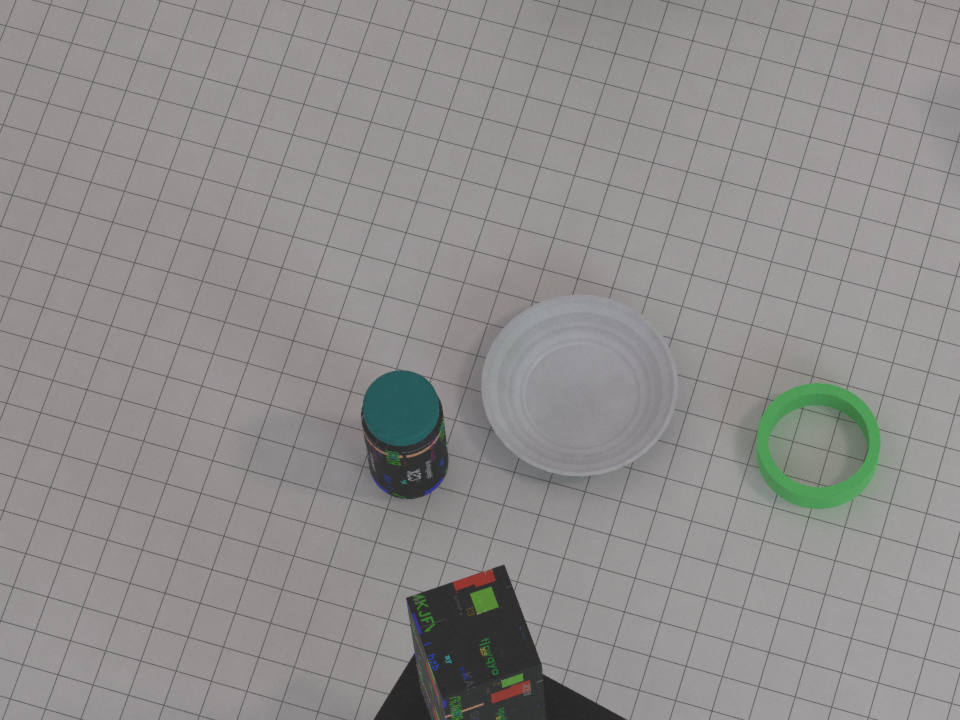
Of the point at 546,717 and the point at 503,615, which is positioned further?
the point at 546,717

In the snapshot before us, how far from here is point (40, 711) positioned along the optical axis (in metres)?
2.960

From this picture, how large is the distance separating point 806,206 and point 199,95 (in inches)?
19.13

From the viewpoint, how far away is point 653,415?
3.018 m

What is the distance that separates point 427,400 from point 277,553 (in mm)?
184

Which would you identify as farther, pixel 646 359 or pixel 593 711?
pixel 646 359

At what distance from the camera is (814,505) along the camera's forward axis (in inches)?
117.87

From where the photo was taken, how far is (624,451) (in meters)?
3.006

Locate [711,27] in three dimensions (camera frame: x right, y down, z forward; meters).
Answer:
(0.183, -0.263, 3.161)

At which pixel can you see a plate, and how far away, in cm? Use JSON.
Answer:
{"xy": [579, 385], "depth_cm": 304.2}

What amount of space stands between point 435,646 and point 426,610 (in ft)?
0.084

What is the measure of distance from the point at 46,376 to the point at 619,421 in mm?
441

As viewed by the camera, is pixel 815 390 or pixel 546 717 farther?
pixel 815 390

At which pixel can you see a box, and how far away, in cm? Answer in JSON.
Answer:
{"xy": [476, 651], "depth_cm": 261.8}

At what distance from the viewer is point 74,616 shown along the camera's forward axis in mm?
2988

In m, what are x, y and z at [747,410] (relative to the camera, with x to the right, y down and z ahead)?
(0.203, 0.038, 3.033)

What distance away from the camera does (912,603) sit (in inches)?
116.86

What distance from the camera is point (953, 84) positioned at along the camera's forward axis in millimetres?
3134

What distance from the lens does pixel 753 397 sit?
3.037m
